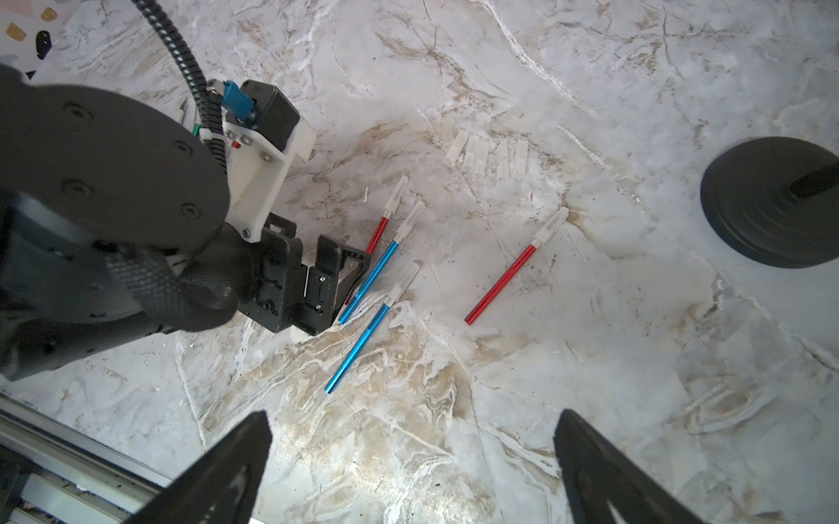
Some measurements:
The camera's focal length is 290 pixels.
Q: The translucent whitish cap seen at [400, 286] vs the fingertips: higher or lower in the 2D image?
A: Higher
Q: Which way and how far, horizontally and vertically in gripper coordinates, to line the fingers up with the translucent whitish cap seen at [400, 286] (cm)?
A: Left: 1.5 cm; down: 6.5 cm
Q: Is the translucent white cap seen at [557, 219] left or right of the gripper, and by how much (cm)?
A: Right: 13.9 cm
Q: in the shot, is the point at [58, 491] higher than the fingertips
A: No
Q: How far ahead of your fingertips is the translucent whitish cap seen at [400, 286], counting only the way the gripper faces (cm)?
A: Approximately 18.8 cm
